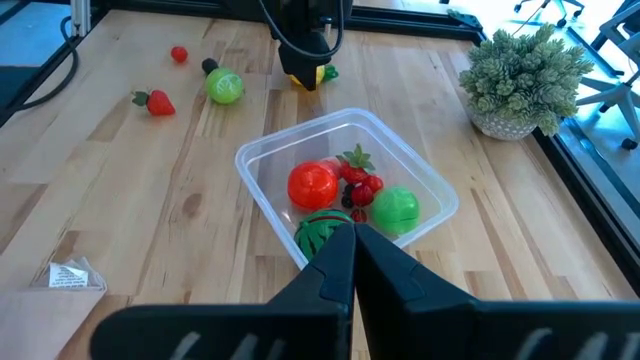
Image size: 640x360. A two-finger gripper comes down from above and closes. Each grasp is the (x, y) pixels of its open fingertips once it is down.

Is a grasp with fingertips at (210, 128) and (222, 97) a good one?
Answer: No

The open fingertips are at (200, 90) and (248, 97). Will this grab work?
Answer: Yes

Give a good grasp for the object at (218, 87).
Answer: [[204, 88], [244, 97]]

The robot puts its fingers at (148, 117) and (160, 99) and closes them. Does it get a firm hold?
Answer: Yes

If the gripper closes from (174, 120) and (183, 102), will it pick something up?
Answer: No

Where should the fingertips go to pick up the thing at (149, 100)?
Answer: [[127, 116], [188, 105]]

